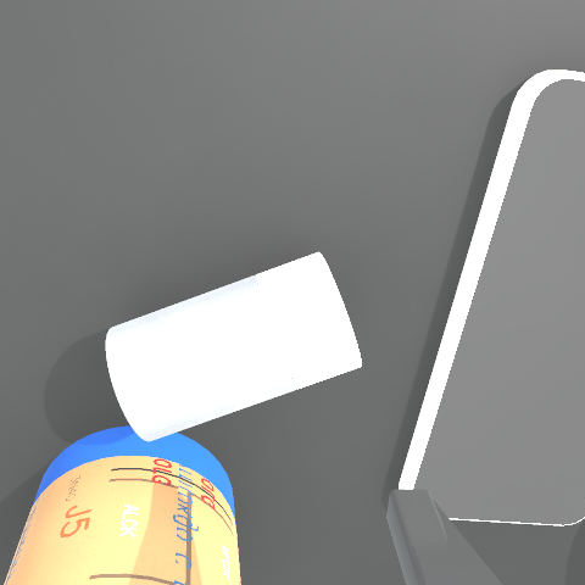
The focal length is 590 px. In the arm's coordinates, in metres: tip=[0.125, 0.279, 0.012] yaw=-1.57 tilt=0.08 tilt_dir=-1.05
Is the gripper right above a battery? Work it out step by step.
Battery: at (230, 347)
Going straight down, the gripper lands at: (184, 371)
Offset right in the image: about 0.012 m
Offset up in the image: about 0.005 m
Image right, in the arm's axes = (cos(yaw), sin(yaw)) = (cos(-1.57), sin(-1.57)) = (0.001, -1.000)
Image up, in the arm's axes = (-sin(yaw), cos(yaw)) = (1.000, 0.001)
Move = offset right * image right + offset up * image up = 0.012 * (0.001, -1.000) + 0.005 * (1.000, 0.001) = (0.005, -0.012) m
New position = tip + move = (0.125, 0.279) + (0.005, -0.012) = (0.130, 0.267) m
Distance to move = sqrt(0.005^2 + (-0.012)^2) = 0.013 m
Lined up (within 0.02 m)? 0.013 < 0.02, so yes
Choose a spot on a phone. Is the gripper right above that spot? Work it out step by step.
Phone: at (542, 315)
Going straight down, the gripper lands at: (184, 371)
Offset right in the image: about 0.106 m
Offset up in the image: about 0.002 m
Image right, in the arm's axes = (cos(yaw), sin(yaw)) = (cos(-1.57), sin(-1.57)) = (0.001, -1.000)
Image up, in the arm's axes = (-sin(yaw), cos(yaw)) = (1.000, 0.001)
Move = offset right * image right + offset up * image up = 0.106 * (0.001, -1.000) + 0.002 * (1.000, 0.001) = (0.002, -0.106) m
New position = tip + move = (0.125, 0.279) + (0.002, -0.106) = (0.127, 0.173) m
Distance to move = sqrt(0.002^2 + (-0.106)^2) = 0.106 m
Lined up (within 0.02 m)? 0.106 >= 0.02, so no
